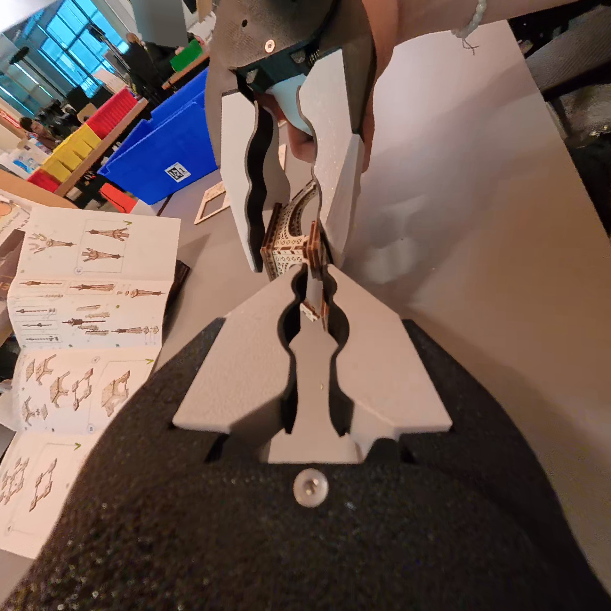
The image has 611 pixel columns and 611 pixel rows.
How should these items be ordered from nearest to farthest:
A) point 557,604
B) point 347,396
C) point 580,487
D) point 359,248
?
point 557,604 < point 347,396 < point 580,487 < point 359,248

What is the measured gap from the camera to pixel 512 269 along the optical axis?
162 mm

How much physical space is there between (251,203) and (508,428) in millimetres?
153

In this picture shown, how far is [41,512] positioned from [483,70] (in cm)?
58.6

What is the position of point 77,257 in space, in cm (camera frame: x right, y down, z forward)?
(-26.6, -5.8, 33.4)

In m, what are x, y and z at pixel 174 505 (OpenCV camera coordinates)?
(-0.022, 0.034, 0.050)

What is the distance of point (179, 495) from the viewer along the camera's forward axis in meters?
0.051

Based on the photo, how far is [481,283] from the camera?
16.8cm

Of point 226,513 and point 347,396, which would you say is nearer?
point 226,513

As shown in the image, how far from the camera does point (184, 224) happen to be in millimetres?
462

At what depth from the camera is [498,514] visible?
47 millimetres

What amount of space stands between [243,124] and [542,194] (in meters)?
0.193

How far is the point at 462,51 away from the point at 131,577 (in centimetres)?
47.0

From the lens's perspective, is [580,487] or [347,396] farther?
[580,487]

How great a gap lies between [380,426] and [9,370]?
2.689ft

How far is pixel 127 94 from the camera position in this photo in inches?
71.74

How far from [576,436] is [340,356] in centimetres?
11.6

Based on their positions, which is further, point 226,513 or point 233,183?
point 233,183

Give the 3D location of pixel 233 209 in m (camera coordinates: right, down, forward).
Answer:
(-0.042, -0.058, 0.164)

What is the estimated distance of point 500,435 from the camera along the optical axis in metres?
0.062

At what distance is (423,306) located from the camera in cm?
18.0

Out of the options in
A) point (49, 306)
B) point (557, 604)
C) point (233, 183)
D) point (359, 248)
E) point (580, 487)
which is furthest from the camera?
point (49, 306)

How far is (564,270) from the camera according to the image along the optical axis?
148 millimetres
